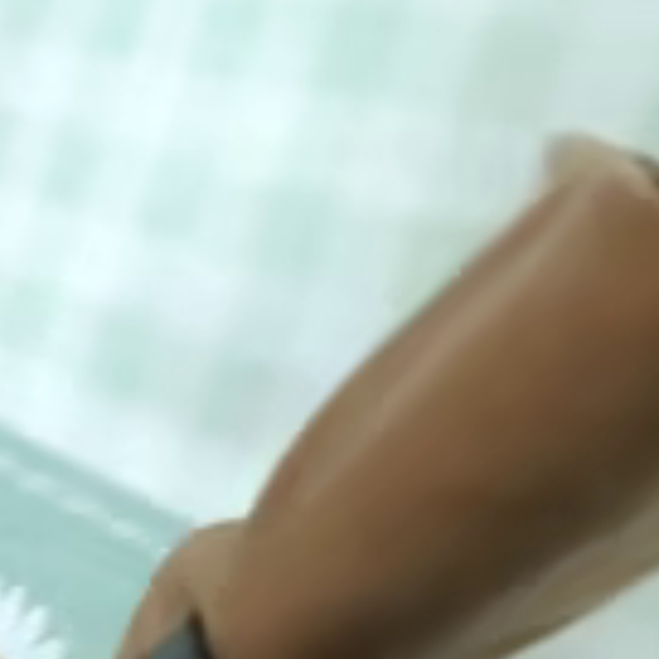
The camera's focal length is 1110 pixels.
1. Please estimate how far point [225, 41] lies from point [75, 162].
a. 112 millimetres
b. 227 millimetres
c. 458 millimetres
a
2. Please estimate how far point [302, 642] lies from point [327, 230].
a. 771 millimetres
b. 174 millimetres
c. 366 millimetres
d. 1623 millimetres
c
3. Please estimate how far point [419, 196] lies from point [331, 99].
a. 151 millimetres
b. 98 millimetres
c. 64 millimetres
c
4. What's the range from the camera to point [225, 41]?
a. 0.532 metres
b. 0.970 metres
a
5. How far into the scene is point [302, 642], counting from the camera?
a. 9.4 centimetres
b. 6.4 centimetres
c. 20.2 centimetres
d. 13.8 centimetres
d
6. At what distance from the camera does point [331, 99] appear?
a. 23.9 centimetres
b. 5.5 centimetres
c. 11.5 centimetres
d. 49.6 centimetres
d
